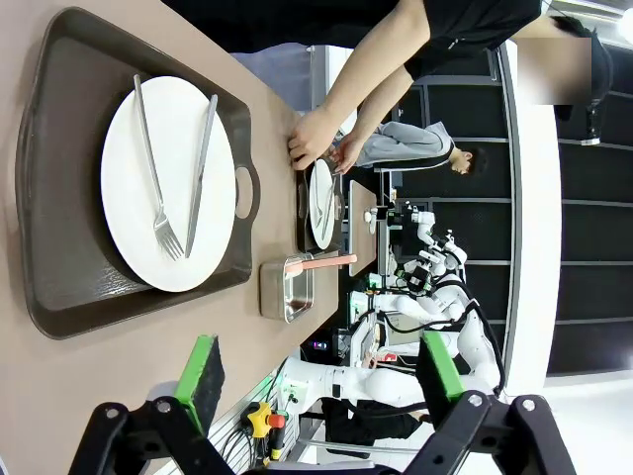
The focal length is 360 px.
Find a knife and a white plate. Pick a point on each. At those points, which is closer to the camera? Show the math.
Knife: pixel (196, 193), depth ≈ 44.6 cm
White plate: pixel (317, 195), depth ≈ 100.5 cm
Depths: 44.6 < 100.5
Answer: knife
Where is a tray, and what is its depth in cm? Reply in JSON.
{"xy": [82, 289], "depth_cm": 28.9}
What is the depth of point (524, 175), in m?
3.865
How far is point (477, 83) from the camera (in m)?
4.275
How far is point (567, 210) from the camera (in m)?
3.801
